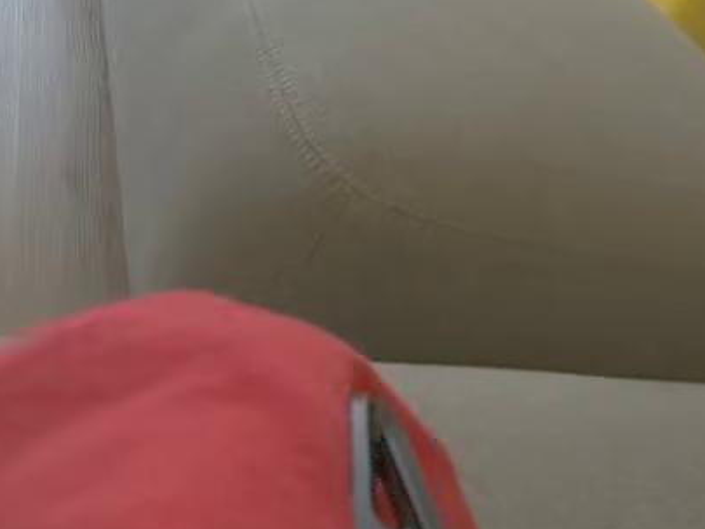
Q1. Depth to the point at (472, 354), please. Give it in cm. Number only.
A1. 47.6

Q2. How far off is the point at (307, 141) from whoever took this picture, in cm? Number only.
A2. 47.4

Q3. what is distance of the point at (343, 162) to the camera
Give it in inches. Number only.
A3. 18.3

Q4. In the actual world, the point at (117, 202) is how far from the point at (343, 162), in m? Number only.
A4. 0.506

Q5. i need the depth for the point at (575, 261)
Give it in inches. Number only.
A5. 19.3

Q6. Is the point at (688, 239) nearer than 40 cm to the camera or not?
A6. no

